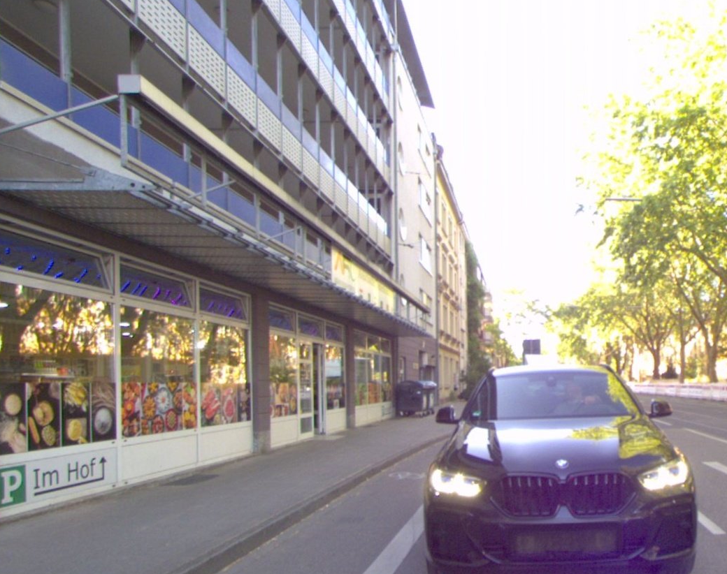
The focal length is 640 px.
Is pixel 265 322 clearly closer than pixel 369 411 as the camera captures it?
Yes

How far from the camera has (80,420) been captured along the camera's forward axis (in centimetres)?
838

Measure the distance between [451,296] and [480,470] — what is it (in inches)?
1536

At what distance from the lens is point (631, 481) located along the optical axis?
147 inches

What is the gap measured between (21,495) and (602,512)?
609 centimetres

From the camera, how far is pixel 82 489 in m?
8.30

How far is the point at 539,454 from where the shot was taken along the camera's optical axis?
14.2 ft

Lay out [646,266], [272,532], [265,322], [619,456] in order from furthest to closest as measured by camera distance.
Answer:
[646,266] → [265,322] → [272,532] → [619,456]

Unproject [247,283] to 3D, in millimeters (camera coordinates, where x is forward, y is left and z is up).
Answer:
(11858, 1707, 7)

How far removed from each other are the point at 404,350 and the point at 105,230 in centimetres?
1937

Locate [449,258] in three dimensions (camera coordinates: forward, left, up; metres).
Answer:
(44.04, -6.22, 1.99)

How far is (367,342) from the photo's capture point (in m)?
21.5

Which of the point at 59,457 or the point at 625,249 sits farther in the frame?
the point at 625,249

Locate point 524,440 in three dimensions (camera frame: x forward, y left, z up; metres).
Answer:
(5.10, -1.35, -1.26)

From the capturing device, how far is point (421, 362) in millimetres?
30582

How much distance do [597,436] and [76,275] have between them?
7.00 metres

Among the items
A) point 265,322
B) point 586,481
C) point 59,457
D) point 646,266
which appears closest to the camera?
point 586,481

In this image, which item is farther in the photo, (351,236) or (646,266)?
(646,266)

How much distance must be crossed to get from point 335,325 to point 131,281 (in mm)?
8427

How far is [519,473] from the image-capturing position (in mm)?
3926

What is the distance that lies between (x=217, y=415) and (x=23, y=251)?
14.1ft

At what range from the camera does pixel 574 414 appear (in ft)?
19.9

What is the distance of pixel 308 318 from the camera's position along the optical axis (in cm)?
1618
